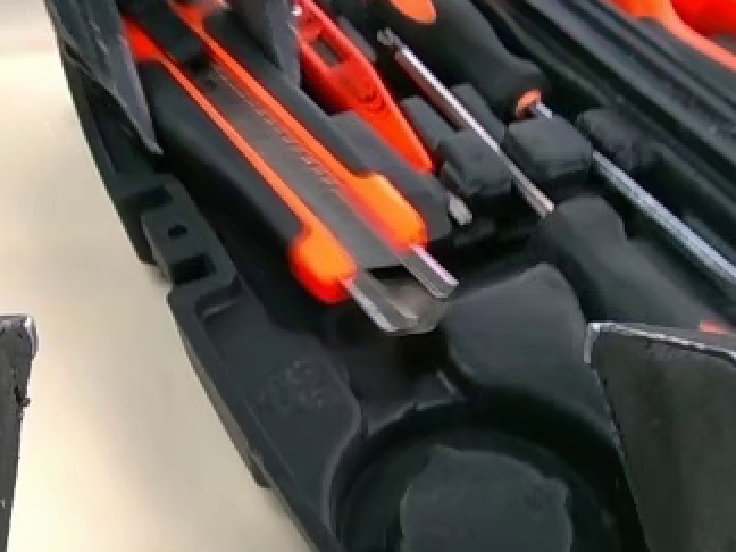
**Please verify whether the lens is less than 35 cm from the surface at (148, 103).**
Yes

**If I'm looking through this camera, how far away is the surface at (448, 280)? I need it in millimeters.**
204 mm

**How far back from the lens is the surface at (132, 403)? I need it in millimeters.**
204 mm

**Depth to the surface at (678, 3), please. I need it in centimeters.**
30.1 cm

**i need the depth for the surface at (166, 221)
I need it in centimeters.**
21.1 cm

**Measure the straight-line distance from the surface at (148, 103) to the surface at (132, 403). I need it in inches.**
3.2 in

